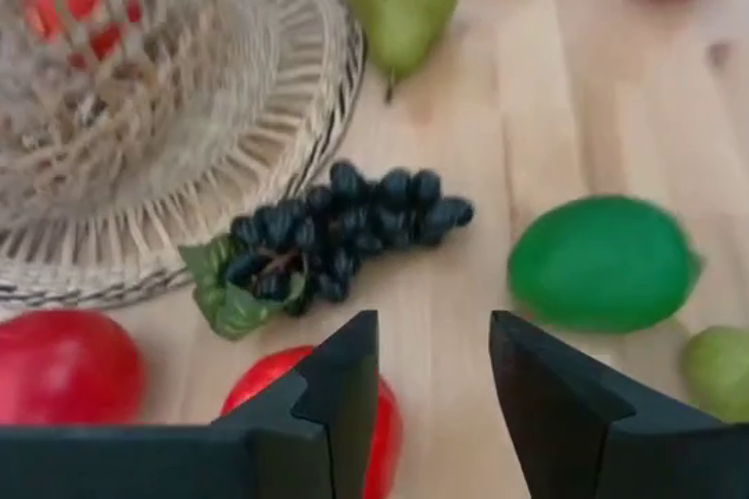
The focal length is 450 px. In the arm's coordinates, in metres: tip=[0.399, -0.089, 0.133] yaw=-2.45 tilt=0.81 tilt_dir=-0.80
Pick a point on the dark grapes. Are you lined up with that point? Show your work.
Dark grapes: pixel (340, 237)
Spot straight below the gripper: (435, 406)
Error right in the image: about -0.048 m
Error up in the image: about 0.084 m
Image right, in the arm's axes = (cos(yaw), sin(yaw)) = (cos(-2.45), sin(-2.45)) = (-0.770, -0.638)
Image up, in the arm's axes = (-sin(yaw), cos(yaw)) = (0.638, -0.770)
Move = error right * image right + error up * image up = -0.048 * (-0.770, -0.638) + 0.084 * (0.638, -0.770) = (0.091, -0.034) m
Goal = tip + move = (0.399, -0.089) + (0.091, -0.034) = (0.490, -0.123) m
Length of the move = sqrt(0.091^2 + (-0.034)^2) = 0.097 m
Lined up (within 0.02 m)? 0.097 >= 0.02, so no
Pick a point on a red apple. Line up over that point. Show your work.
Red apple: pixel (384, 441)
Spot straight below the gripper: (435, 406)
Error right in the image: about -0.020 m
Error up in the image: about -0.020 m
Image right, in the arm's axes = (cos(yaw), sin(yaw)) = (cos(-2.45), sin(-2.45)) = (-0.770, -0.638)
Image up, in the arm's axes = (-sin(yaw), cos(yaw)) = (0.638, -0.770)
Move = error right * image right + error up * image up = -0.020 * (-0.770, -0.638) + (-0.020) * (0.638, -0.770) = (0.003, 0.028) m
Goal = tip + move = (0.399, -0.089) + (0.003, 0.028) = (0.402, -0.061) m
Length of the move = sqrt(0.003^2 + 0.028^2) = 0.028 m
Lined up to begin with (within 0.02 m)? 0.028 >= 0.02, so no
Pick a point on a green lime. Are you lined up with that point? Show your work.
Green lime: pixel (604, 264)
Spot straight below the gripper: (435, 406)
Error right in the image: about 0.074 m
Error up in the image: about 0.049 m
Image right, in the arm's axes = (cos(yaw), sin(yaw)) = (cos(-2.45), sin(-2.45)) = (-0.770, -0.638)
Image up, in the arm's axes = (-sin(yaw), cos(yaw)) = (0.638, -0.770)
Move = error right * image right + error up * image up = 0.074 * (-0.770, -0.638) + 0.049 * (0.638, -0.770) = (-0.026, -0.085) m
Goal = tip + move = (0.399, -0.089) + (-0.026, -0.085) = (0.373, -0.174) m
Length of the move = sqrt((-0.026)^2 + (-0.085)^2) = 0.089 m
Lined up (within 0.02 m)? 0.089 >= 0.02, so no
